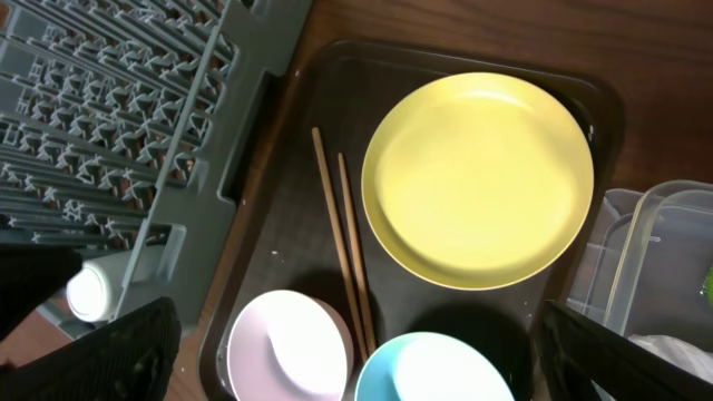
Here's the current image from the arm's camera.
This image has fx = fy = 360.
end-effector offset to the dark brown tray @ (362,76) ... 7 millimetres right; 31 millimetres up; 325 millimetres forward.
the bowl @ (291,346) observed depth ... 353 millimetres.
the round yellow plate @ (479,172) distance (gripper tips) ... 256 millimetres.
lateral move to align with the bowl @ (291,346) ... 62 millimetres left.
